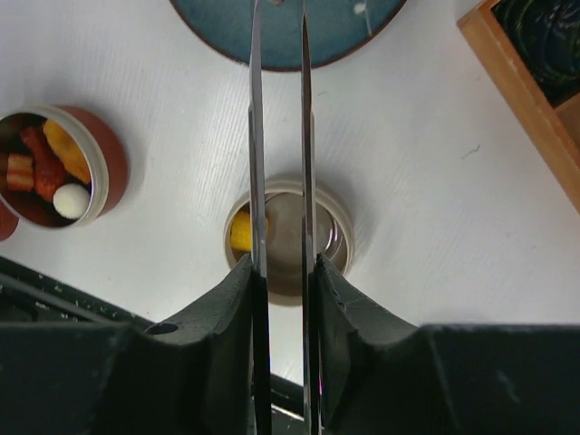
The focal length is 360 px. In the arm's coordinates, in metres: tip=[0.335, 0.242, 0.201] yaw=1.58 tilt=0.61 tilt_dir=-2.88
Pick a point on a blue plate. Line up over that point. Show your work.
Blue plate: pixel (341, 24)
Where the gripper would land: (322, 176)
Offset right in the image ~ 0.013 m
Offset up in the image ~ 0.122 m
Image right, in the arm's axes = (cos(yaw), sin(yaw)) = (cos(1.58), sin(1.58)) = (-0.009, 1.000)
Image up, in the arm's axes = (-sin(yaw), cos(yaw)) = (-1.000, -0.009)
Move = offset right * image right + offset up * image up = 0.013 * (-0.009, 1.000) + 0.122 * (-1.000, -0.009) = (-0.122, 0.012) m
New position = tip + move = (0.335, 0.242) + (-0.122, 0.012) = (0.213, 0.254) m
Length of the move = sqrt((-0.122)**2 + 0.012**2) = 0.123 m
Lined up to begin with (within 0.02 m)? 0.123 >= 0.02, so no
